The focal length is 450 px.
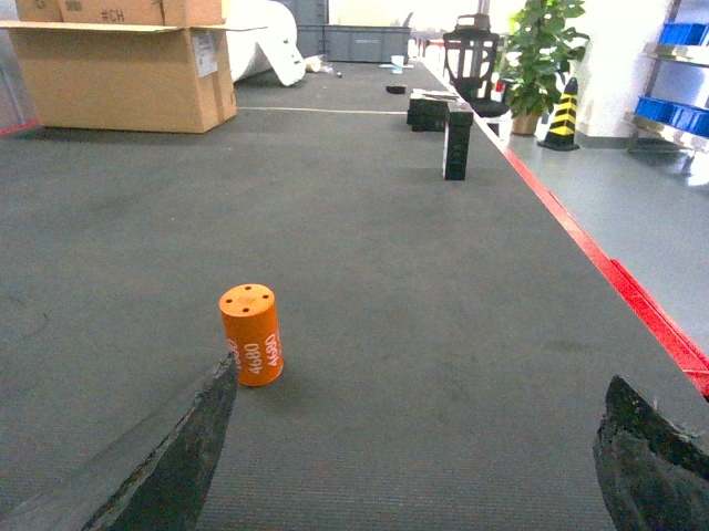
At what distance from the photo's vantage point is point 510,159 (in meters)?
1.011

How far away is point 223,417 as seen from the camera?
9.6cm

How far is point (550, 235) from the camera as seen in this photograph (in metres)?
0.679

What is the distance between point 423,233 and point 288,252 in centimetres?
20.5

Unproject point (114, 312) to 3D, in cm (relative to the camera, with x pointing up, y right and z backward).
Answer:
(-3.9, -26.9, -48.1)

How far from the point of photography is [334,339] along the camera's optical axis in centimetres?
44.8

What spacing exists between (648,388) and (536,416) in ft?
0.392

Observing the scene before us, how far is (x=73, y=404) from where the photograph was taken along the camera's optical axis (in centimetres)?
37.0

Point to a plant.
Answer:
(540, 50)

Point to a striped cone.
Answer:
[565, 111]

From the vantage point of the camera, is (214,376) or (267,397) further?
(267,397)

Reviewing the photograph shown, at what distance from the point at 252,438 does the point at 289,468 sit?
41 millimetres

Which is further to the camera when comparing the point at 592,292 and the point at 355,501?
the point at 592,292

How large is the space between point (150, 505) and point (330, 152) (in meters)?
1.022

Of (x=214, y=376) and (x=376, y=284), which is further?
(x=376, y=284)

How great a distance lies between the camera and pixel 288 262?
585mm

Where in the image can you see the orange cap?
(252, 332)

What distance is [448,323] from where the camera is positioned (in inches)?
18.75

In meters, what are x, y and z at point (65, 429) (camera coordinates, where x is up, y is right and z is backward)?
(-0.121, -0.233, -0.348)

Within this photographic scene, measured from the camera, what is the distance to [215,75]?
3.928ft
